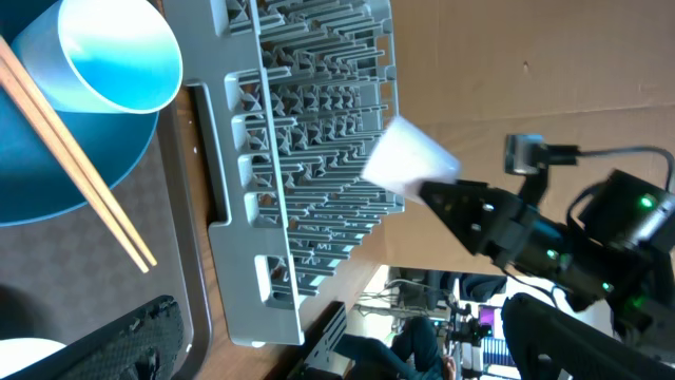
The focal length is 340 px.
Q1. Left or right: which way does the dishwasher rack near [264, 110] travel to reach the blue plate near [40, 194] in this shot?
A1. left

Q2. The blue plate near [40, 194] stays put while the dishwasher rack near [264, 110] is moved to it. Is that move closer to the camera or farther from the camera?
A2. closer

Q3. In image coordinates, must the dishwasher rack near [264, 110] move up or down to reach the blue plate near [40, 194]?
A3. down

